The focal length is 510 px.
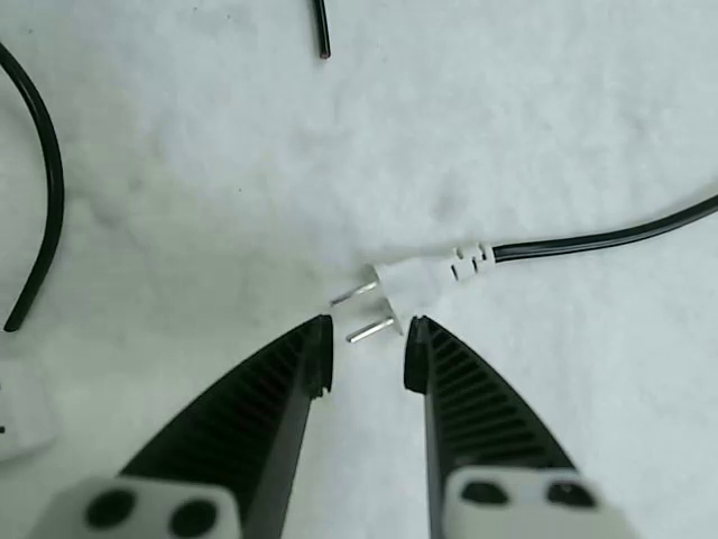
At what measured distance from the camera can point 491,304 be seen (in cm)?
16.0

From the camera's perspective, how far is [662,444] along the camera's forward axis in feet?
0.52

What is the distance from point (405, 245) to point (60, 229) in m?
0.11

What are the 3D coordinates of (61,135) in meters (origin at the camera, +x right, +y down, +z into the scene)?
(-0.093, -0.040, 0.163)

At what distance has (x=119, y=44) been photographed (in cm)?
16.0

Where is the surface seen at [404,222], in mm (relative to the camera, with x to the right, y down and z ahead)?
(16, -12, 160)

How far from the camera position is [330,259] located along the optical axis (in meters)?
0.16

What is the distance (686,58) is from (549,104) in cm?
4.3

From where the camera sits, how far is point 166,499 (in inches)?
2.86

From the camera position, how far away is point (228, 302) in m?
0.16

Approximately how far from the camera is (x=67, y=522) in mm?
69

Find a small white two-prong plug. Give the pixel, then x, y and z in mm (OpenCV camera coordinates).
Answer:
(395, 290), at (13, 8, 152)

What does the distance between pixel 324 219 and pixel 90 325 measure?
83mm

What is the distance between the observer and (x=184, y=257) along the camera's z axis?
163 millimetres

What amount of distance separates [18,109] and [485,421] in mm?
167
